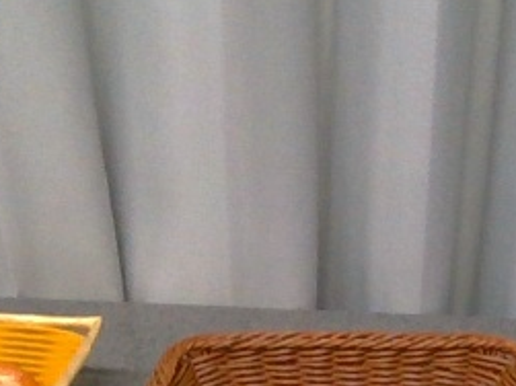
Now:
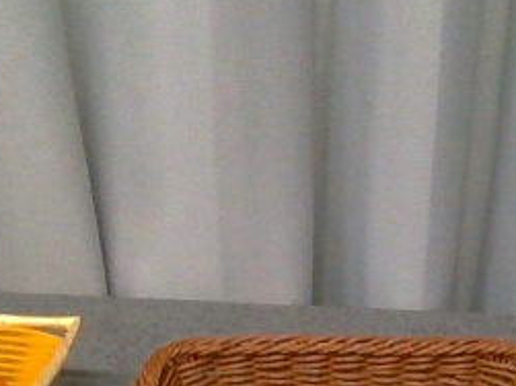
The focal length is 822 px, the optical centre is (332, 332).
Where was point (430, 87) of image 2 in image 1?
[426, 103]
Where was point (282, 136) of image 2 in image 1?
[289, 150]
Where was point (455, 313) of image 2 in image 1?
[452, 316]
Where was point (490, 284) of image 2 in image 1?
[485, 289]
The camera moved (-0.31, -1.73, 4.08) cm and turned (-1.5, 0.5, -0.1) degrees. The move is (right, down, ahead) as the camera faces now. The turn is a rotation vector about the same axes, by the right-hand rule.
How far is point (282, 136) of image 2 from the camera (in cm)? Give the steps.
Match in image 1: (289, 150)
Lens distortion: small
Corrected for the turn = (289, 150) rotated by (1.5, -0.5, 0.1) degrees = (282, 127)
Disparity in y = 127 - 136 = -9 px, too small to triangulate
Estimated depth ~ 61.4 cm
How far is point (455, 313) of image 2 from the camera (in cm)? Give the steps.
Match in image 1: (452, 316)
Lens distortion: small
Corrected for the turn = (452, 316) rotated by (1.5, -0.5, 0.1) degrees = (445, 295)
Disparity in y = 295 - 313 = -18 px
Pixels from centre = 295 - 332 = -37 px
Depth = (focal length * move down - pixels from centre * move ahead) / disparity = (822 * (-1.73) - (-37) * 4.08) / (-18) = (-1422.06 - (-150.96)) / (-18) = -1271.1 / (-18) = 70.6 cm
